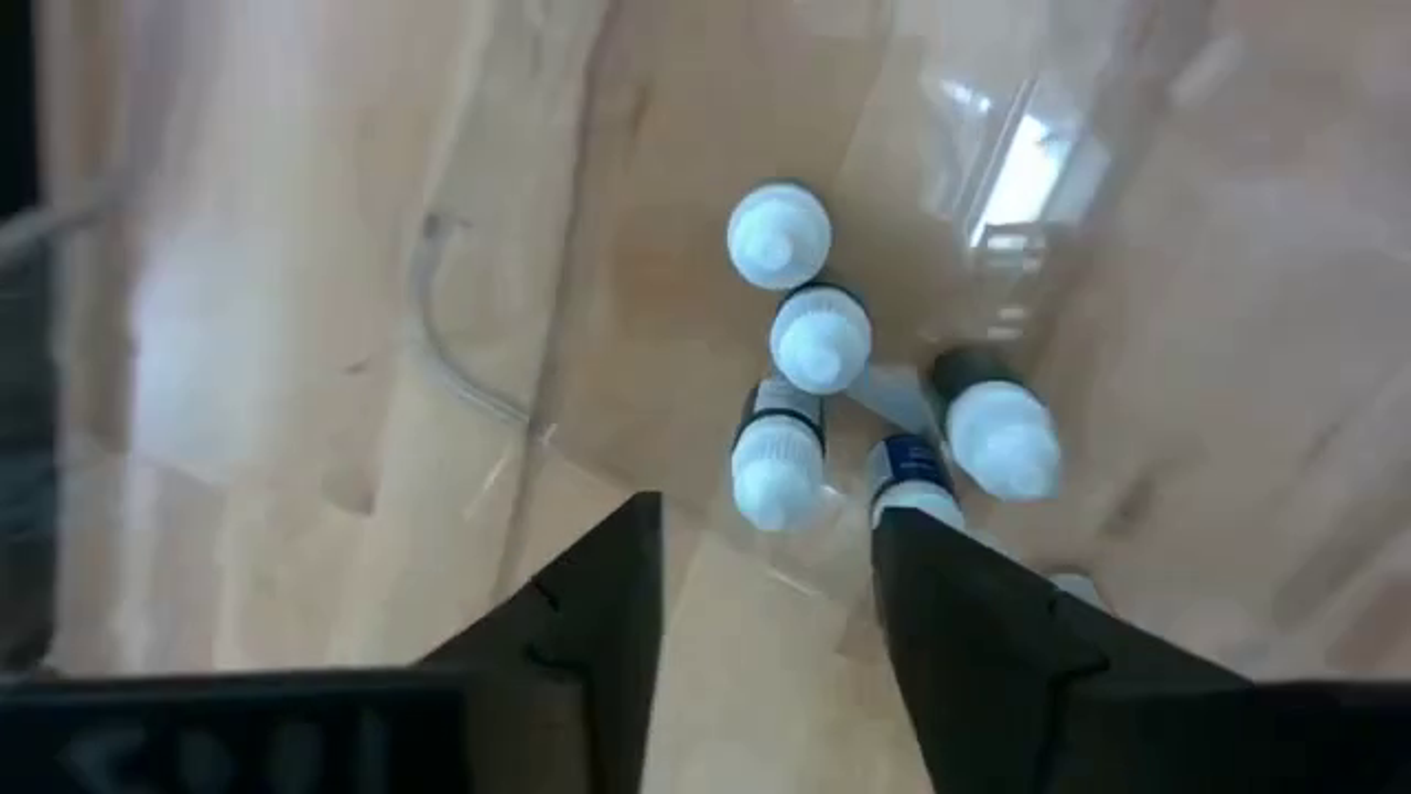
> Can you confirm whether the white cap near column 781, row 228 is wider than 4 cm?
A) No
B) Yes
A
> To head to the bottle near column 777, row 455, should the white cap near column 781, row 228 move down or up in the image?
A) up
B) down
B
